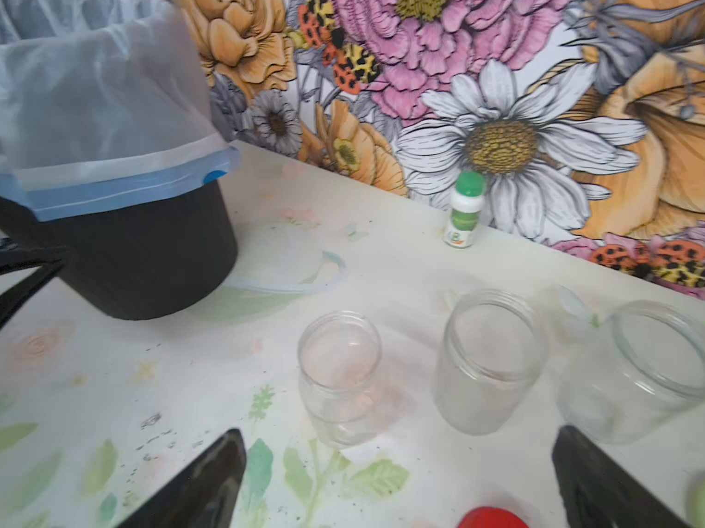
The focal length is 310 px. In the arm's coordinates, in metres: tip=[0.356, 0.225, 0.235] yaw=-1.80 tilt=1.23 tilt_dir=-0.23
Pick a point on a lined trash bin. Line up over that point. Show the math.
Lined trash bin: at (153, 260)
Spot straight below the gripper: below the picture
Offset right in the picture ≈ -0.250 m
Offset up in the picture ≈ 0.189 m
Picture right, in the arm's axes = (cos(yaw), sin(yaw)) = (cos(-1.80), sin(-1.80)) = (-0.227, -0.974)
Picture up, in the arm's axes = (-sin(yaw), cos(yaw)) = (0.974, -0.227)
Move = offset right · picture right + offset up · picture up = -0.250 · (-0.227, -0.974) + 0.189 · (0.974, -0.227) = (0.241, 0.201) m
Target = tip + move = (0.356, 0.225) + (0.241, 0.201) = (0.597, 0.426) m
Length of the move = √(0.241² + 0.201²) = 0.314 m
Lined up before the move (within 0.02 m)? 0.314 ≥ 0.02, so no
